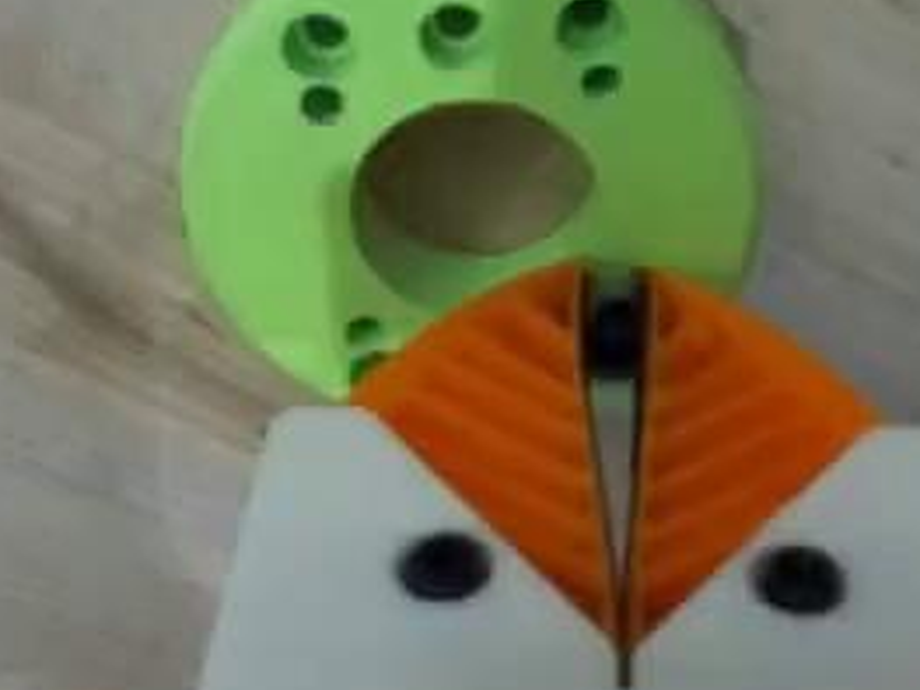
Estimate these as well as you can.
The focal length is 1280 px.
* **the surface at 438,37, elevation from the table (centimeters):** 1.6
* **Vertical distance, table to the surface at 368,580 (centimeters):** 10.7
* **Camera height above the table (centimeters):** 18.9
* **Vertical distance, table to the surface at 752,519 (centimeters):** 10.0
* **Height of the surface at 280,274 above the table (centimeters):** 2.1
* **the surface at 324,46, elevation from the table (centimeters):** 1.5
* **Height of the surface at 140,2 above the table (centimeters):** 0.0
